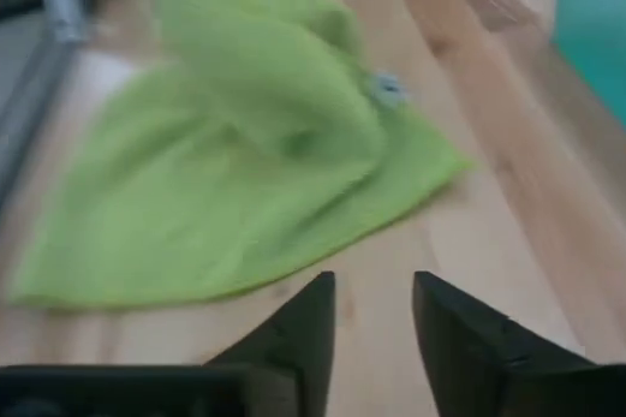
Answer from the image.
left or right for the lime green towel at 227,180 Left.
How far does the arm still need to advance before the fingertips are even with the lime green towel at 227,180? 145 millimetres.
